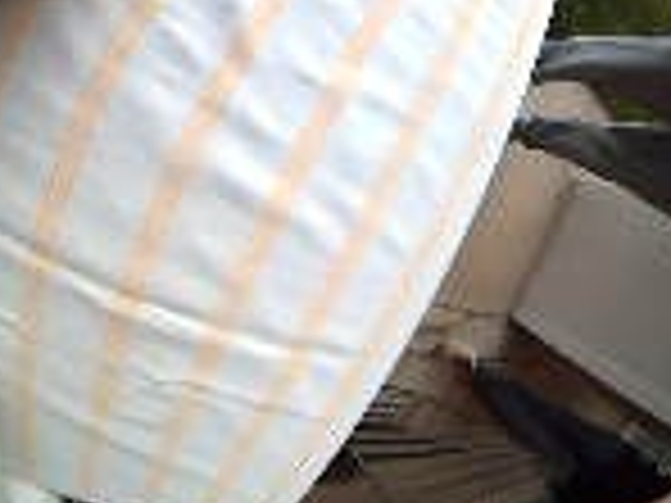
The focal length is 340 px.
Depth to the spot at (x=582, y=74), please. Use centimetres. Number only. 50.8
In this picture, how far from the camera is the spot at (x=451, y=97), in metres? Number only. 0.229
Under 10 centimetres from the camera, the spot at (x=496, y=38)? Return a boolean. False
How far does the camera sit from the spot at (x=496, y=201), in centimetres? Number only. 130.3
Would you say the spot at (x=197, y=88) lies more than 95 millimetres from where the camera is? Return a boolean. True
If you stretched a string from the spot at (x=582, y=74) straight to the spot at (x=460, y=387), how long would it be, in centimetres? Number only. 160.8
